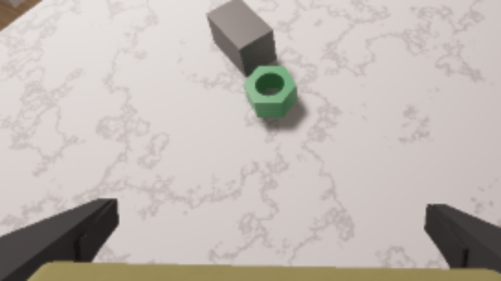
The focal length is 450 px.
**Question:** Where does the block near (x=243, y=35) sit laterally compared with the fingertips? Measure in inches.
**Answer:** left: 0.8 in

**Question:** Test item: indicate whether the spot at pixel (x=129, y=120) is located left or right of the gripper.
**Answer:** left

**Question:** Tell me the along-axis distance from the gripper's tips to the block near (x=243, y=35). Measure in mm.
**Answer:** 175 mm

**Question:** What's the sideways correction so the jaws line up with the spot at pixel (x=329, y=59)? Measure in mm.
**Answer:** right: 42 mm

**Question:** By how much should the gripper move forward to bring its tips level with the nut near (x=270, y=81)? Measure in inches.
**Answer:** 6.8 in

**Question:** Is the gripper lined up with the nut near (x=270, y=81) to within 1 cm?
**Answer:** no

